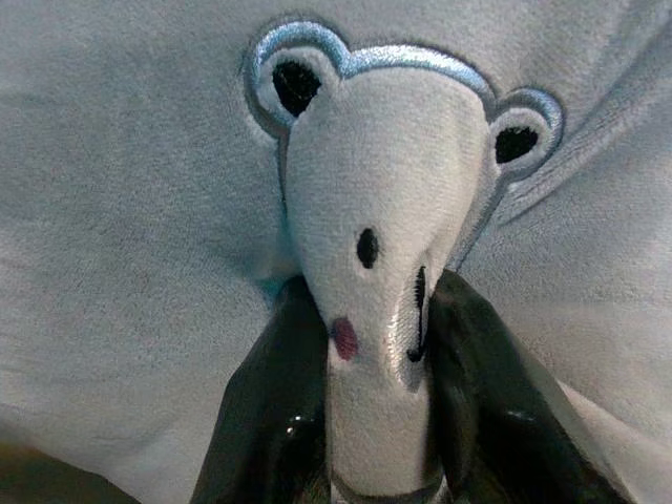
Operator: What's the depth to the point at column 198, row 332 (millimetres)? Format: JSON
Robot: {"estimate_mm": 112}
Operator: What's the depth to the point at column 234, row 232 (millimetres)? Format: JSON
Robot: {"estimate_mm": 89}
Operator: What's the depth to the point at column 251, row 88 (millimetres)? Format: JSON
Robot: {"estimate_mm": 72}
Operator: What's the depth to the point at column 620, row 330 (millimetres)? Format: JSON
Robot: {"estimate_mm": 108}
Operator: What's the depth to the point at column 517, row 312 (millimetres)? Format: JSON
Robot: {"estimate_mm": 108}
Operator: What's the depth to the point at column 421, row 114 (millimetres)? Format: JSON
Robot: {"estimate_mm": 66}
